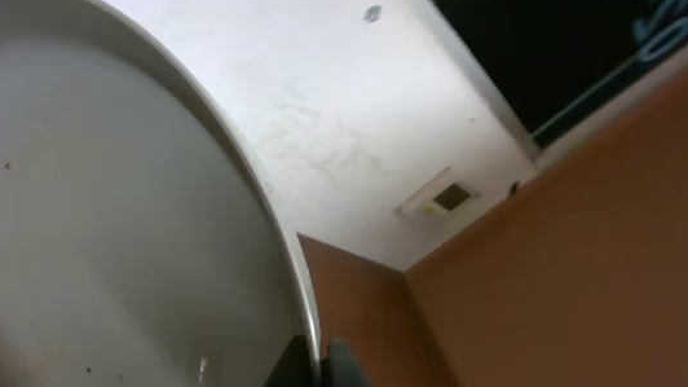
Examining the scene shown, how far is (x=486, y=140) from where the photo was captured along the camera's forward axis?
741 millimetres

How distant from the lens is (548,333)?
0.795 m

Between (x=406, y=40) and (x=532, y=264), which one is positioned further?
(x=532, y=264)

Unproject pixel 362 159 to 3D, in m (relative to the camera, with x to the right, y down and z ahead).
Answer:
(0.028, -0.052, 0.663)

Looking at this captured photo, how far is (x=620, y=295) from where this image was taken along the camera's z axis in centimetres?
75.4

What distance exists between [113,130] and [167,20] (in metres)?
0.345

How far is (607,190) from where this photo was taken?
80.7 cm

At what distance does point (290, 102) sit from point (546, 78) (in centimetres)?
41.1

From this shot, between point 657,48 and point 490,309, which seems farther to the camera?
point 490,309

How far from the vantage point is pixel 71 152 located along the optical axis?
0.401ft

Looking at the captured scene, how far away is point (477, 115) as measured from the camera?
0.686 meters

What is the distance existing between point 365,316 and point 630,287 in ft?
1.510

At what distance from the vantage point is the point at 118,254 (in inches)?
4.80

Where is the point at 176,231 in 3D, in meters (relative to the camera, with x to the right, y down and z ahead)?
(-0.047, 0.010, 0.113)

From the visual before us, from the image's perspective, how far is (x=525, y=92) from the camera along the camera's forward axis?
68.3cm

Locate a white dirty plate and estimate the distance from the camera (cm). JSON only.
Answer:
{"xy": [75, 233], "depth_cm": 12.7}

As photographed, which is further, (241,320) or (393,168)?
(393,168)

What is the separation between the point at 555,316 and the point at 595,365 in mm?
98
